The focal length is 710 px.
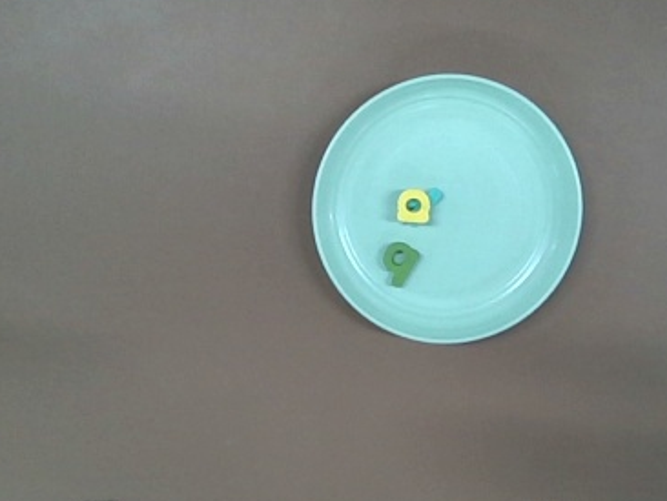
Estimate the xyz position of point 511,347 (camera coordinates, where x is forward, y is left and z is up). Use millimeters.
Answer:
(551, -141, -77)

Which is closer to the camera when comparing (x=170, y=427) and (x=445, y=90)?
(x=445, y=90)

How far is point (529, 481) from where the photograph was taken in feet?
1.851

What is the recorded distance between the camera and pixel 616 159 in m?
0.525

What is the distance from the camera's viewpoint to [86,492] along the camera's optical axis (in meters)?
0.600

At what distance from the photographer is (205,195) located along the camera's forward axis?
556 millimetres

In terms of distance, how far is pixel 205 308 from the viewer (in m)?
0.569

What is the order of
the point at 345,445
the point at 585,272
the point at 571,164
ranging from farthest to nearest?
the point at 345,445, the point at 585,272, the point at 571,164

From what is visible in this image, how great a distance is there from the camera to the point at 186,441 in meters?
0.586

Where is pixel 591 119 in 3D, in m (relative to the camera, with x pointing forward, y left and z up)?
(0.523, -0.195, 0.099)

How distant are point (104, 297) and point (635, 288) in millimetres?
420

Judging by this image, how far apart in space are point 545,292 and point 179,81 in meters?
0.320

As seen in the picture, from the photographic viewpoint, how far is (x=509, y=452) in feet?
1.845

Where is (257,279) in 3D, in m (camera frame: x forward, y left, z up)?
(0.562, 0.059, -0.023)

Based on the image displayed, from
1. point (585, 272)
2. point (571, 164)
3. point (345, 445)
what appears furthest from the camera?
point (345, 445)

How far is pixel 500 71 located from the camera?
1.721 ft

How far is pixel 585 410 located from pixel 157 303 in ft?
1.162

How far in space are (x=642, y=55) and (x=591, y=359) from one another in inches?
9.30

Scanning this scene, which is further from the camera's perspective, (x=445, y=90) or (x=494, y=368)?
(x=494, y=368)

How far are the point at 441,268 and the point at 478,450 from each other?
0.155m

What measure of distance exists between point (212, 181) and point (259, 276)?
0.269 ft

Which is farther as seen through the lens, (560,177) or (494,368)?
(494,368)

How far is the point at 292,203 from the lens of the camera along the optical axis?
0.551 metres
